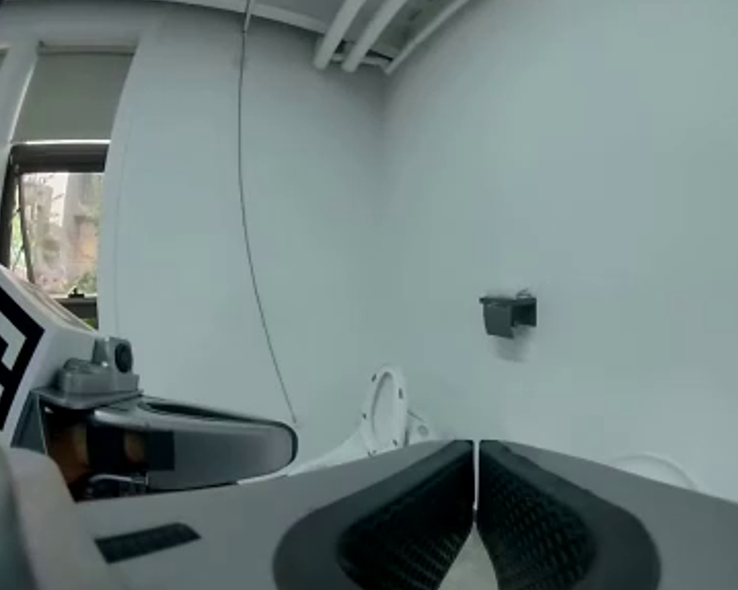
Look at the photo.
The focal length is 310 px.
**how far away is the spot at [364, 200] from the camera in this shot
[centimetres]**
Maybe 185.9 cm.

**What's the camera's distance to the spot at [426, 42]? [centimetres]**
Roughly 141.4 cm from the viewpoint.

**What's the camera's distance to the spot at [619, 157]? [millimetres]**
601 mm, roughly.

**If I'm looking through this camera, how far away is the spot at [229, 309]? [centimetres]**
The camera is 165.1 cm from the spot at [229, 309].

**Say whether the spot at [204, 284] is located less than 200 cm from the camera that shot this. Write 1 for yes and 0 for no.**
1

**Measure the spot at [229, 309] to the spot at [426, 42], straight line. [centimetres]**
Roughly 173.4 cm in a straight line.

